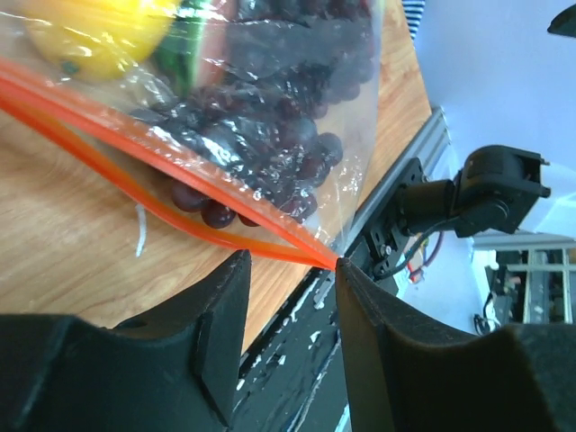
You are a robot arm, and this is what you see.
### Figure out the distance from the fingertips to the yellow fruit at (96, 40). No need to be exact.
Around 12 centimeters to the yellow fruit at (96, 40).

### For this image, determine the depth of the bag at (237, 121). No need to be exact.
About 17 centimeters.

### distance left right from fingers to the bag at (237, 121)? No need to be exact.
Maybe 3 centimeters to the left.

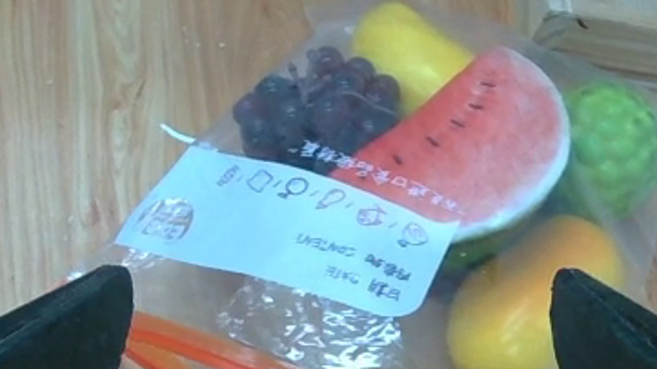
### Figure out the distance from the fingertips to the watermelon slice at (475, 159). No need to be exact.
Around 18 centimeters to the watermelon slice at (475, 159).

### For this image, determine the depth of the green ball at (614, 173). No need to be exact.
About 36 centimeters.

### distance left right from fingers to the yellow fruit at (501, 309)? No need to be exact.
Maybe 7 centimeters to the right.

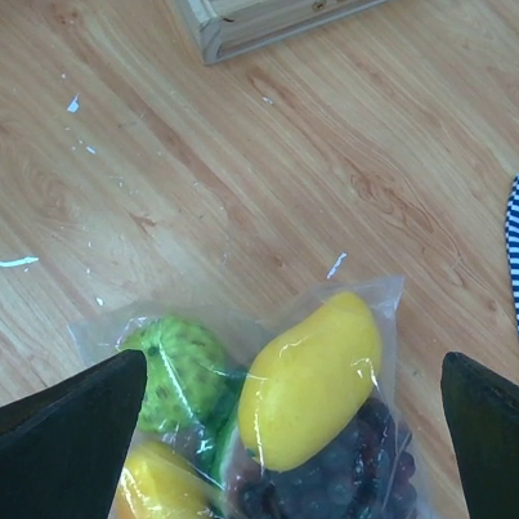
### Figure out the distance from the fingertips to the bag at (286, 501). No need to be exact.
Around 17 centimeters to the bag at (286, 501).

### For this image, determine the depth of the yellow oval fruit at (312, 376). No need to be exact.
About 29 centimeters.

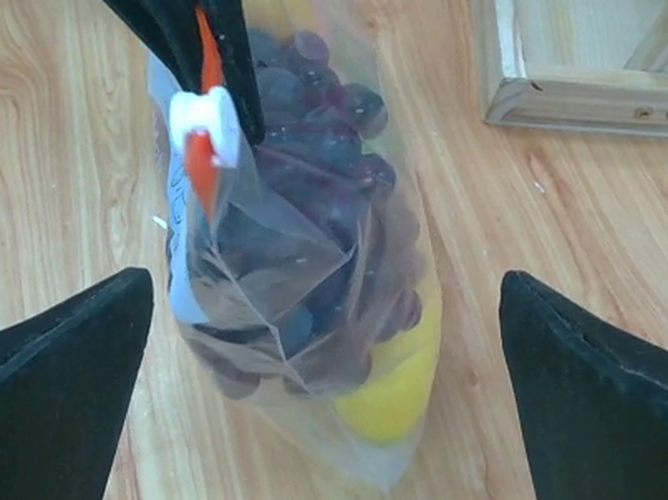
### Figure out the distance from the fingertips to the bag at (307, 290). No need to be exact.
Around 3 centimeters to the bag at (307, 290).

